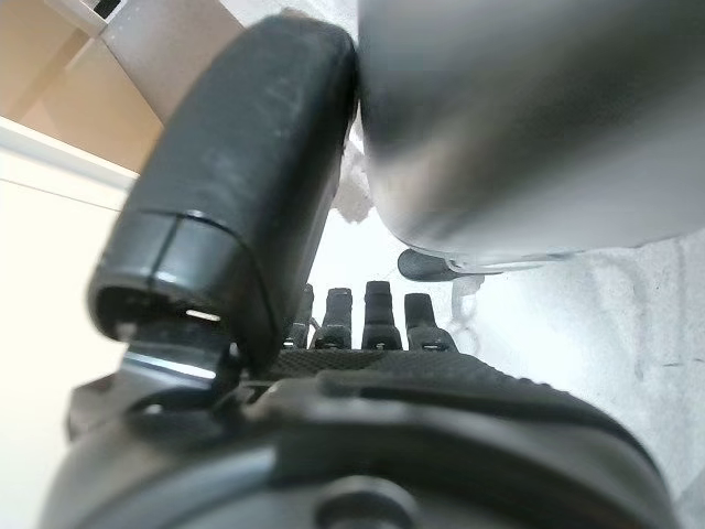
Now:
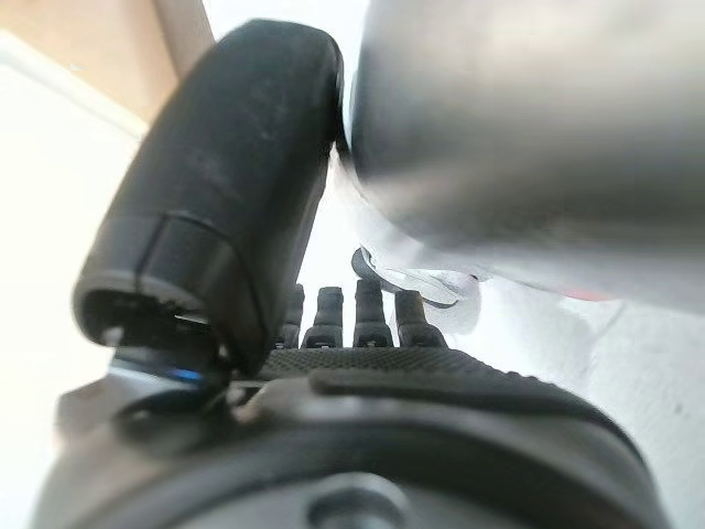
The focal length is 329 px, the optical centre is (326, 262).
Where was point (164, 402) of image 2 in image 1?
on the gripper
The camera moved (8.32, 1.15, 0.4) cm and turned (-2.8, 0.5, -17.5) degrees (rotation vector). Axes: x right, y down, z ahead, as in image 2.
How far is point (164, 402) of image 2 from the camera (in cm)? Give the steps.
Match in image 1: it moves with the camera, so can't triangulate
Depth by eye ≈ 5.3 cm
